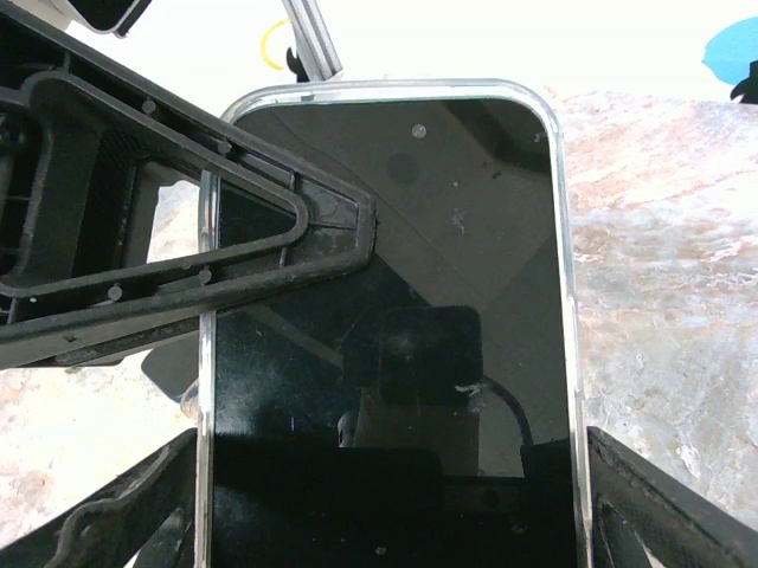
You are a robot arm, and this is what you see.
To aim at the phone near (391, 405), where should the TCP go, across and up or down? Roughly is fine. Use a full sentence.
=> Lining up the fingers on the phone means moving them 0.00 m to the left and 0.01 m up.
